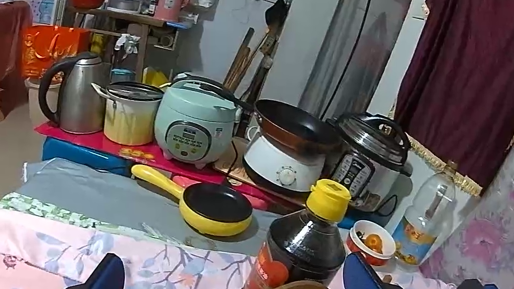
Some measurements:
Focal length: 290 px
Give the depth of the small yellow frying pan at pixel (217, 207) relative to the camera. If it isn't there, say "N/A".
23.2 inches, roughly.
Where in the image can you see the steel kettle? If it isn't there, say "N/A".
(76, 95)
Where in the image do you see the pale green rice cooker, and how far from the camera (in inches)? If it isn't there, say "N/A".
(193, 123), 27.5 inches
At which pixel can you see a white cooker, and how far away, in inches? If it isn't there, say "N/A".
(274, 166), 29.3 inches
